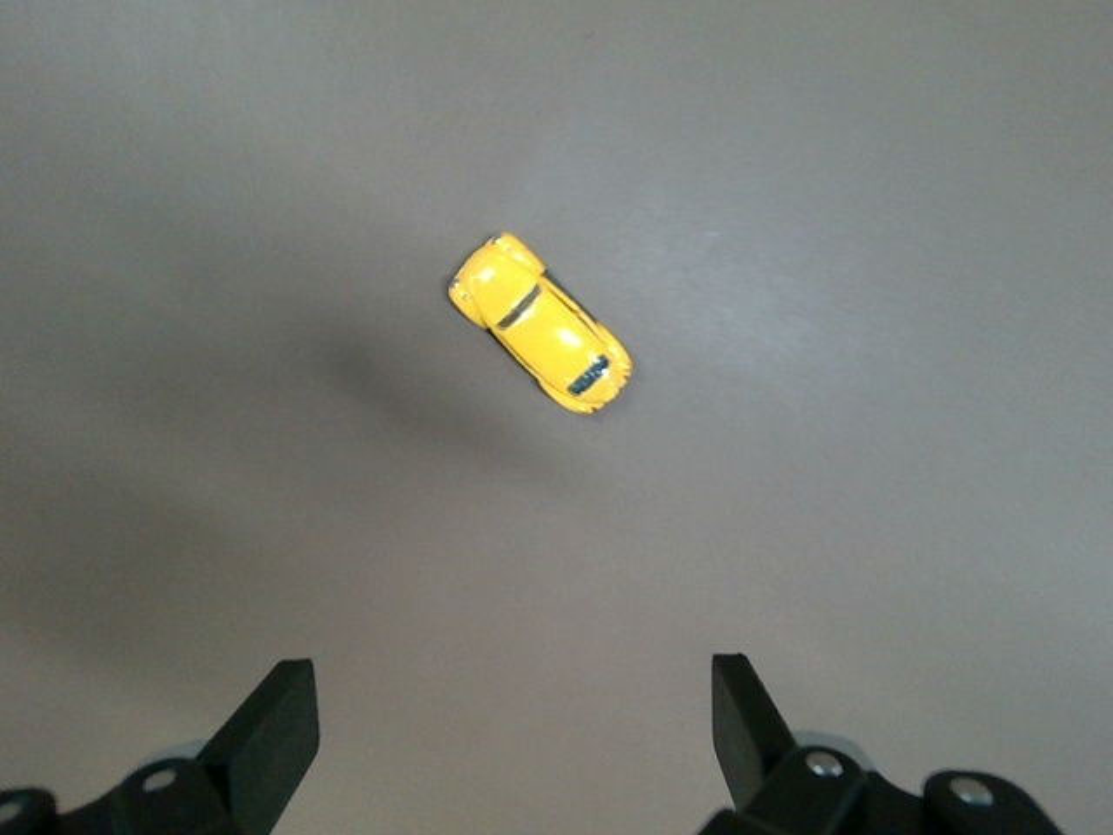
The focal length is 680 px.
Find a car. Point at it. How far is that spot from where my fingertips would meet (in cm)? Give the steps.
Where the fingertips would meet: at (516, 665), depth ≈ 16.4 cm
Car: at (505, 287), depth ≈ 32.8 cm
Forward = object depth − fingertip depth = 32.8 − 16.4 = 16.4 cm
Right of the fingertips ≈ -1.6 cm
Down from the fingertips ≈ -12.4 cm
Straight-line distance = √(forward² + right² + down²) = √(16.4² + (-1.6)² + (-12.4)²) = 20.6 cm
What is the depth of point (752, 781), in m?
0.118
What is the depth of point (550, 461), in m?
0.381
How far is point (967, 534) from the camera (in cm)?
39.1
